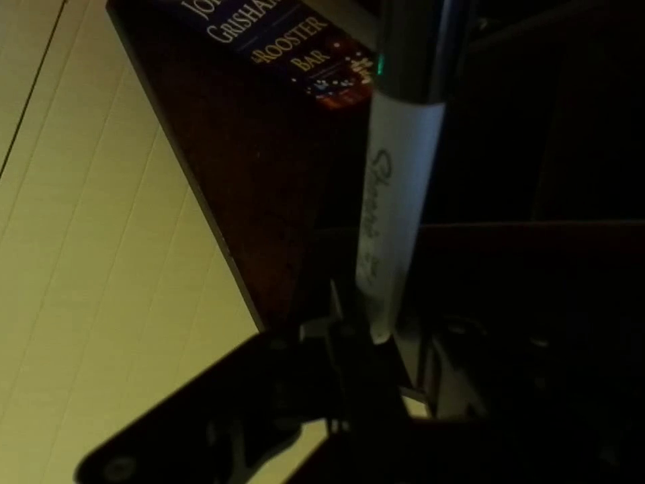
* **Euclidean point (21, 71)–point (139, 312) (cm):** 40.3
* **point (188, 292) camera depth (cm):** 84.2
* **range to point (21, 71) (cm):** 69.9
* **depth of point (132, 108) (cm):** 79.6
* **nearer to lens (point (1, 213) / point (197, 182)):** point (197, 182)
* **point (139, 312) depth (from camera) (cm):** 79.5
